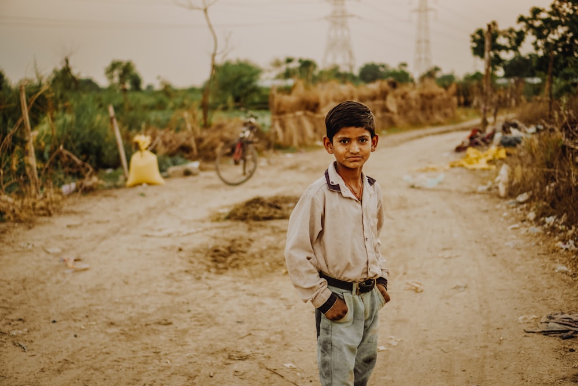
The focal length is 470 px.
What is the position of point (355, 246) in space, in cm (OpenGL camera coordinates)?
(27, -22, -190)

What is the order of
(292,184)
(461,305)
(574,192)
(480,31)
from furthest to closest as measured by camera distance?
1. (480,31)
2. (292,184)
3. (574,192)
4. (461,305)

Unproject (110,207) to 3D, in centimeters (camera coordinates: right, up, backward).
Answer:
(-278, -22, -727)

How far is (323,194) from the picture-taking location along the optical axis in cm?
189

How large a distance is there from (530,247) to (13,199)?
666cm

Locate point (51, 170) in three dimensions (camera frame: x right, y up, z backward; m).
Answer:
(-3.92, 0.37, -7.71)

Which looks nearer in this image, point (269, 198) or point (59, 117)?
point (269, 198)

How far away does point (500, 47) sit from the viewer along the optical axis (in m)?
23.8

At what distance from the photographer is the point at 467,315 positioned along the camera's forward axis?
3510mm

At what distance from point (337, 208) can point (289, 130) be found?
11.6 meters

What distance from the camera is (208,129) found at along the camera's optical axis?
39.2 feet

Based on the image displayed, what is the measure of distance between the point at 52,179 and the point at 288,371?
6.70 m

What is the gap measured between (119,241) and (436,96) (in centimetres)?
1812

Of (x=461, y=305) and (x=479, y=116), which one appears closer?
(x=461, y=305)

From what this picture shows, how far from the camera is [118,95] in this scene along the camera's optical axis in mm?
20828

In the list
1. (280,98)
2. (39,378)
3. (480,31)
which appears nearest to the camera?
(39,378)

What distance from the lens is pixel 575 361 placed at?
2.75 meters

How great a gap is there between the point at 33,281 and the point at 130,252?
105cm

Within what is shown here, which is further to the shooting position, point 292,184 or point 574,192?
point 292,184

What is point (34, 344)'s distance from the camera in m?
3.26

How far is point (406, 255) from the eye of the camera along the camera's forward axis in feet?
16.1

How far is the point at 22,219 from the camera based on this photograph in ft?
20.7

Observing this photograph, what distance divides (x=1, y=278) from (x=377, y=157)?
859 cm
